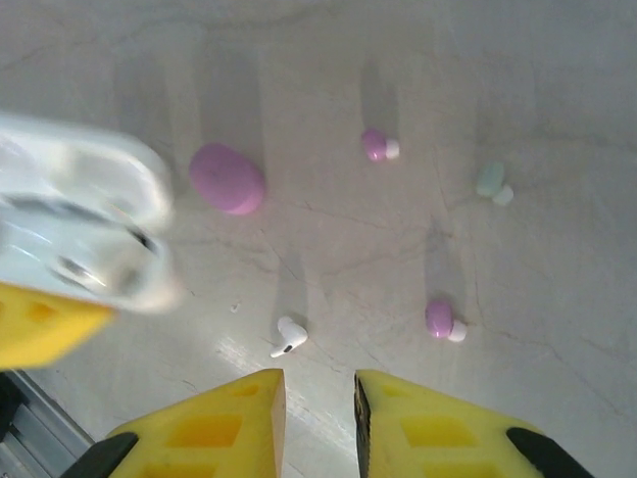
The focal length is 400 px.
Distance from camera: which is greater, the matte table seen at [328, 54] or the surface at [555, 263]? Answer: matte table seen at [328, 54]
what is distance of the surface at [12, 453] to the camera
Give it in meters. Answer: 0.36
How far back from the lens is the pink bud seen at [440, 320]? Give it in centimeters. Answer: 24
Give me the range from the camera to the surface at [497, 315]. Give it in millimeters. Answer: 238
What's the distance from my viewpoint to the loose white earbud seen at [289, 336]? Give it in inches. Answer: 11
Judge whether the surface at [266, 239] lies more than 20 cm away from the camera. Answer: yes
